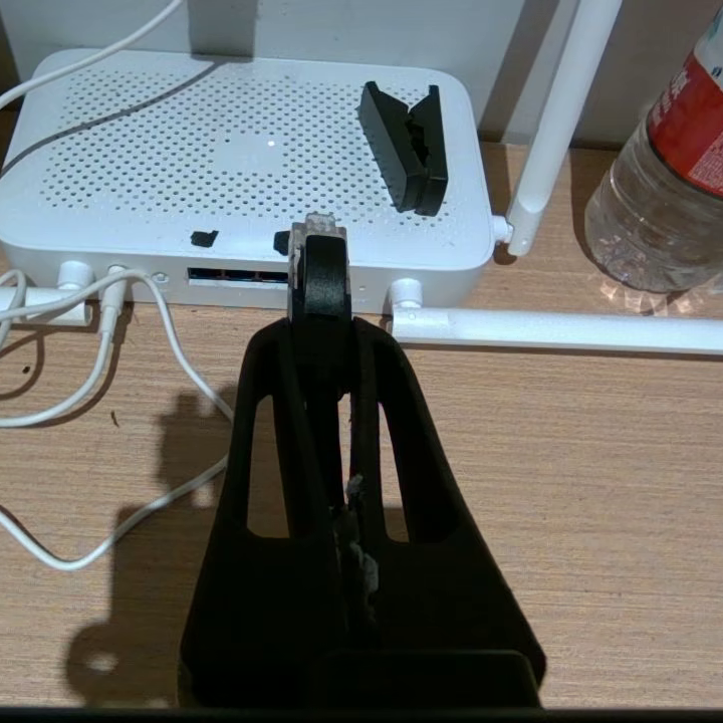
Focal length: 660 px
Turning the picture 90 degrees anticlockwise into portrait, which half would hold the white rectangular router at (176, 144), the bottom or top? Return JSON.
=> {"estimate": "bottom"}
Pushed sideways the long way to the frame's border, which border does the white rectangular router at (176, 144) hit, left or right? Return JSON.
=> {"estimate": "right"}
